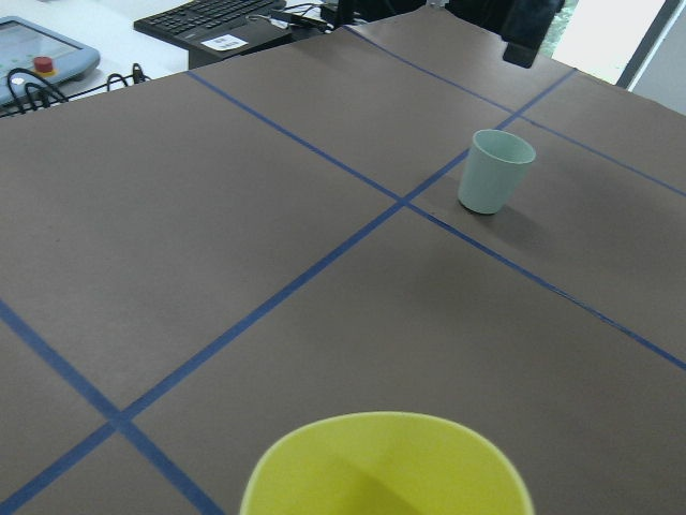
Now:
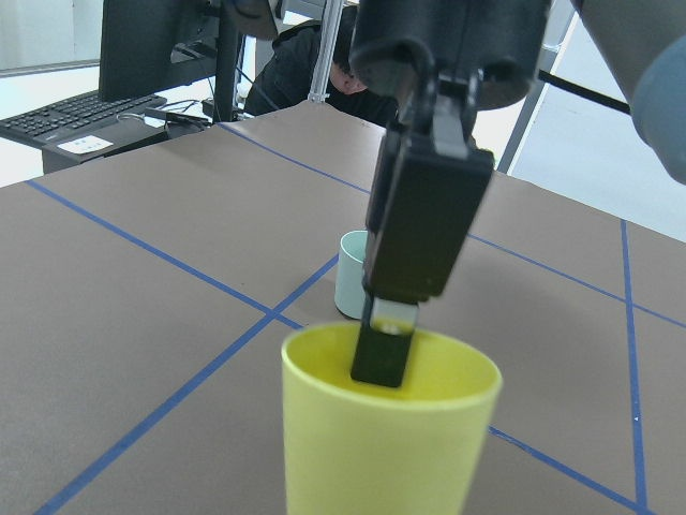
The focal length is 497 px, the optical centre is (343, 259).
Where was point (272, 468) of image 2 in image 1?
[409, 319]
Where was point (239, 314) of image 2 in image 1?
[374, 199]
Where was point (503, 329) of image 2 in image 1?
[617, 237]
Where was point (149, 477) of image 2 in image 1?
[314, 312]
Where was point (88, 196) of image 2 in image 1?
[237, 88]
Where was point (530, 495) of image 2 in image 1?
[632, 372]
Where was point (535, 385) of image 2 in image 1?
[645, 288]
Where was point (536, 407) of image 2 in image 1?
[644, 305]
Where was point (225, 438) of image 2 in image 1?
[370, 292]
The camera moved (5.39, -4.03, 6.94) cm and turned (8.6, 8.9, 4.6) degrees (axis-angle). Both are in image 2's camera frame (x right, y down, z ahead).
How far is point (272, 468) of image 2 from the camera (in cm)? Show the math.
In image 1: (409, 319)
Lens distortion: small
With the camera's turn undone = (409, 319) rotated by (-8.6, -8.9, -4.6) degrees = (340, 393)
Parallax in y = 393 − 468 = -75 px
Pixels from centre = 393 − 259 = 134 px
Depth = (focal length × move down − pixels from centre × move ahead) / parallax = (497 × (-4.03) − 134 × 6.94) / (-75) = (-2002.91 − 929.96) / (-75) = -2932.87 / (-75) = 39.1 cm
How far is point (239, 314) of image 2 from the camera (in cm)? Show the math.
In image 1: (374, 199)
Lens distortion: small
With the camera's turn undone = (374, 199) rotated by (-8.6, -8.9, -4.6) degrees = (295, 275)
Parallax in x = 295 − 239 = 56 px
Pixels from centre = 295 − 343 = -48 px
Depth = (focal length × move right − pixels from centre × move ahead) / parallax = (497 × 5.39 − (-48) × 6.94) / 56 = (2678.83 − (-333.12)) / 56 = 3011.95 / 56 = 53.8 cm
